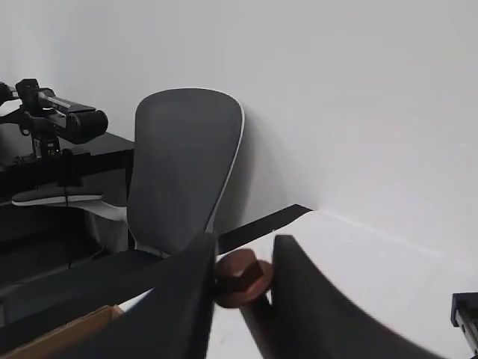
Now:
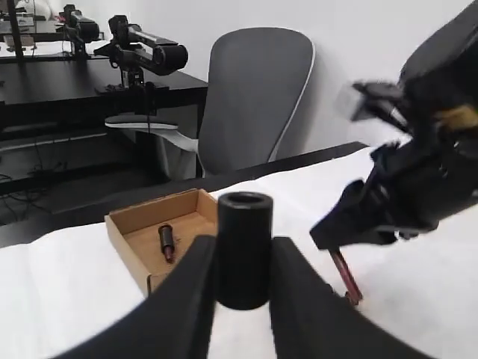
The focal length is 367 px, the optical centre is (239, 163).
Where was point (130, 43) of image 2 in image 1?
[42, 109]
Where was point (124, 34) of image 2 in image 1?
[33, 100]
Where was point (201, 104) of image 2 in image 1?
[128, 168]
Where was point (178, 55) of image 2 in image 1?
[96, 122]
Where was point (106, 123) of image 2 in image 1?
[13, 201]
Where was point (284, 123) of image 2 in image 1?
[219, 190]
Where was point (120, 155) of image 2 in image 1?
[41, 225]
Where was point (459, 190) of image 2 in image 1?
moved
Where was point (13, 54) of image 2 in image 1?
out of view
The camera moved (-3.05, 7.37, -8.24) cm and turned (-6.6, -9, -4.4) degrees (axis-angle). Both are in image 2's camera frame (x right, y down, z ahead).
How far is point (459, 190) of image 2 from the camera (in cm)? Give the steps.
Same point in image 1: it moved, so can't triangulate
Estimated depth ~ 24.5 cm
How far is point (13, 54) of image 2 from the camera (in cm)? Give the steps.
Same point in image 1: out of view, so can't triangulate
Estimated depth ~ 189.7 cm
